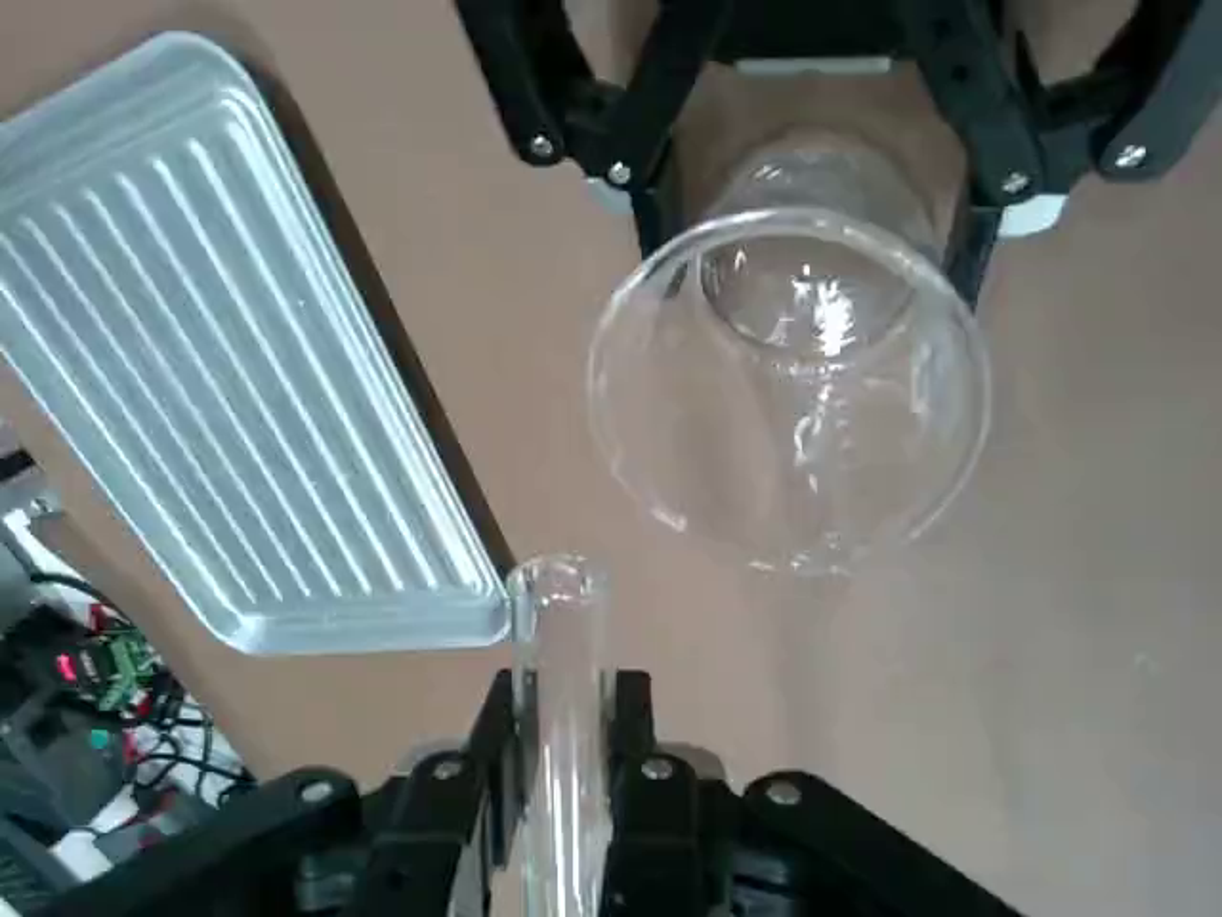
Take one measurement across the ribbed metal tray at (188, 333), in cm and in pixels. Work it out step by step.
True size ≈ 26.1 cm
Edges: (66, 91), (343, 650)
Size in the image = √((343 − 66)² + (650 − 91)²) = 624 px
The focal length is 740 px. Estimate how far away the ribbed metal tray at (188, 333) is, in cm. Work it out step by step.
Distance from the camera = focal length × true size ÷ size in the image = 740 × 26.1 ÷ 624 = 31.0 cm
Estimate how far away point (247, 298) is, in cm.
29.0
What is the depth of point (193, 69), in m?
0.244
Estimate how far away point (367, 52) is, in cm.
23.0
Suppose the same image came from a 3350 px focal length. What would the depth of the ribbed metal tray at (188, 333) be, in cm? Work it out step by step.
Distance from the camera = focal length × true size ÷ size in the image = 3350 × 26.1 ÷ 624 = 140.1 cm
